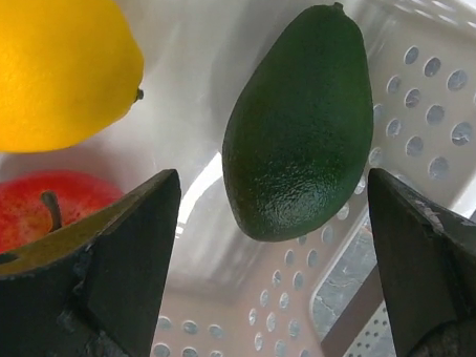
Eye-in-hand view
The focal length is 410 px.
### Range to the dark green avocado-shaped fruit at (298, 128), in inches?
5.7

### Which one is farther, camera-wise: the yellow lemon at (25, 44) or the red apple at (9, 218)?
red apple

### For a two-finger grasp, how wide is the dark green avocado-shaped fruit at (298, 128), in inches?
2.2

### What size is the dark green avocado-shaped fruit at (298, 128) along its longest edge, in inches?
3.4

